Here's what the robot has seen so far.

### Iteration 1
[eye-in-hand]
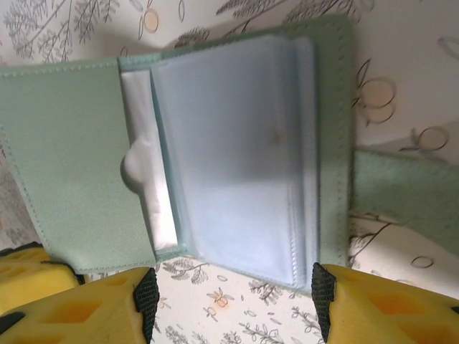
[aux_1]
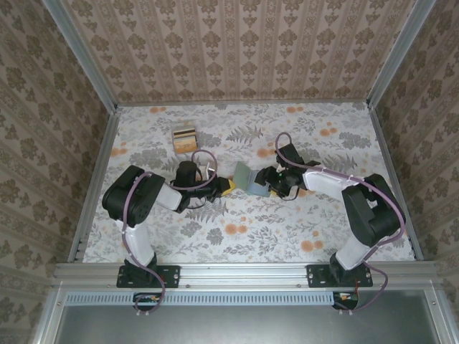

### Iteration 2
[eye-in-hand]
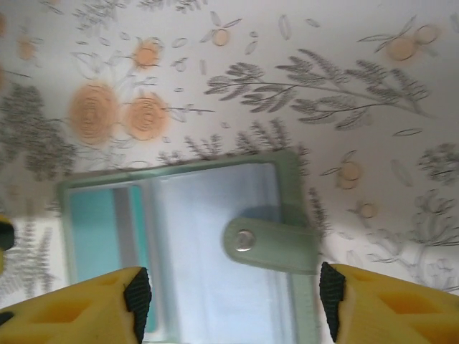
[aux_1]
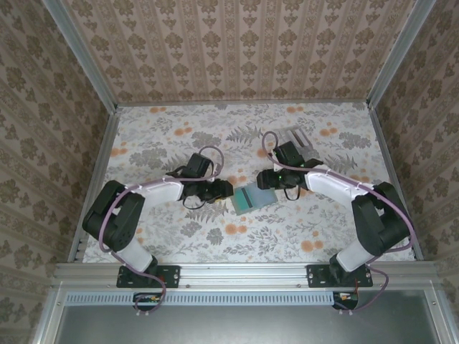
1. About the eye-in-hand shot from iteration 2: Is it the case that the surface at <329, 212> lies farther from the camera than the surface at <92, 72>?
No
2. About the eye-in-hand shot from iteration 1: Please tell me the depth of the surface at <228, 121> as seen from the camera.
Seen from the camera, the surface at <228, 121> lies at a depth of 0.111m.
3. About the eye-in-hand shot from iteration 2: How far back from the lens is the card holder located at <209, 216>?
Seen from the camera, the card holder located at <209, 216> lies at a depth of 0.159m.
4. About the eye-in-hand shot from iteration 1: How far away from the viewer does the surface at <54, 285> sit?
Along the camera's viewing axis, the surface at <54, 285> is 0.143m out.
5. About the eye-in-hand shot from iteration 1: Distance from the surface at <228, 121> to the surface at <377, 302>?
The actual distance between the surface at <377, 302> and the surface at <228, 121> is close to 0.077m.
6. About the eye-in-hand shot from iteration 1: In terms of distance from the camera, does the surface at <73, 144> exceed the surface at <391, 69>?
Yes
